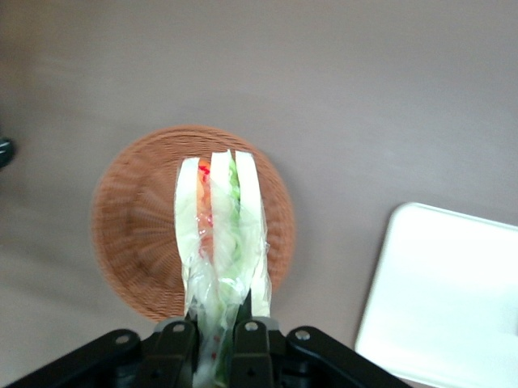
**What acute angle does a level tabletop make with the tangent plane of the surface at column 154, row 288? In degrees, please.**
49 deg

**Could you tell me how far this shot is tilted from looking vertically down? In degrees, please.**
6 deg

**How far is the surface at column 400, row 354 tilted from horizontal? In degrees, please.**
1 deg

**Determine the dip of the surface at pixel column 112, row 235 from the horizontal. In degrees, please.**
60 deg

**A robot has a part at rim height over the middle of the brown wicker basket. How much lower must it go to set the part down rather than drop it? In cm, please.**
4.4 cm

